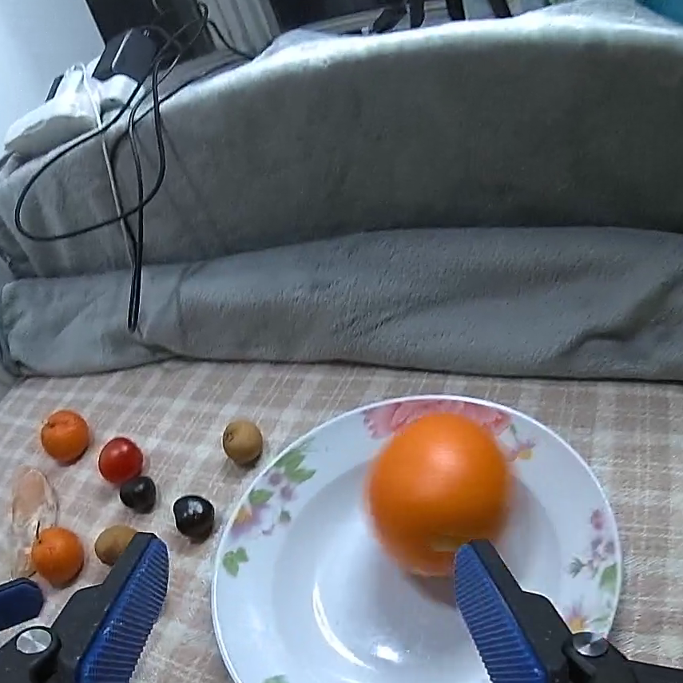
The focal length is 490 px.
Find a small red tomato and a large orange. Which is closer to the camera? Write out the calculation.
Small red tomato: pixel (118, 458), depth ≈ 31.6 cm
Large orange: pixel (438, 490), depth ≈ 17.6 cm
Comparison: 17.6 < 31.6
Closer to the camera: large orange
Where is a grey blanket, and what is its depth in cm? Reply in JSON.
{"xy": [531, 303], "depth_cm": 26.7}
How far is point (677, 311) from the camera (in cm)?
22.0
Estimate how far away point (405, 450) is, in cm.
19.1
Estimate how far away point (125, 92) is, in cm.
36.8
